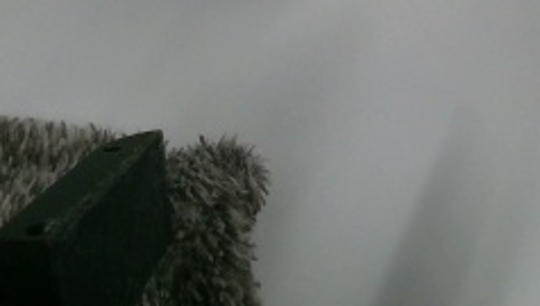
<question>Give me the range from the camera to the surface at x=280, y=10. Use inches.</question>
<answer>Around 6.9 inches.</answer>
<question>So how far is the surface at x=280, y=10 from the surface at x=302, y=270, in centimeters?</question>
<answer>Somewhere around 9.2 centimeters.</answer>
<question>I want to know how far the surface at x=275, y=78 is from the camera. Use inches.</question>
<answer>6.5 inches, roughly.</answer>
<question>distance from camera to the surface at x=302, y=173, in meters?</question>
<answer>0.153 meters from the camera.</answer>
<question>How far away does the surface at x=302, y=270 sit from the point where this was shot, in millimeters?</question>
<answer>About 143 millimeters from the camera.</answer>
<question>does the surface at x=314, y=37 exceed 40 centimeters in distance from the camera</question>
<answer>no</answer>
